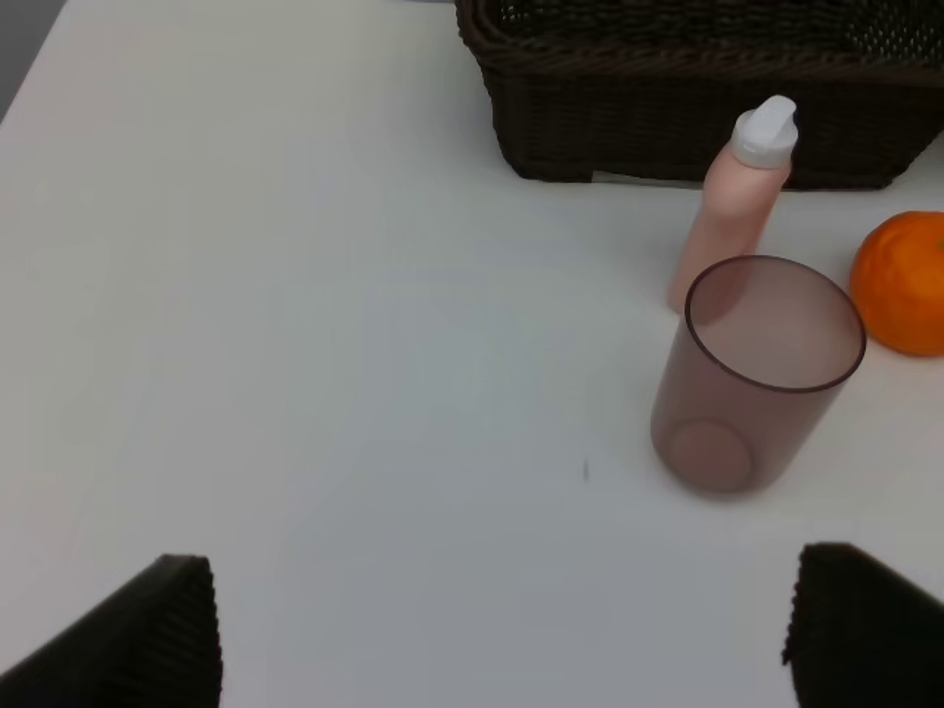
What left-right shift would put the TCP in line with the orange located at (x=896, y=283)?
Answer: 0.199 metres right
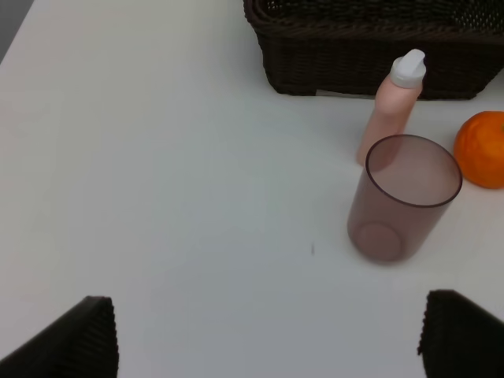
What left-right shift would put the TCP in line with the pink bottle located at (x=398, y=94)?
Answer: 0.117 metres right
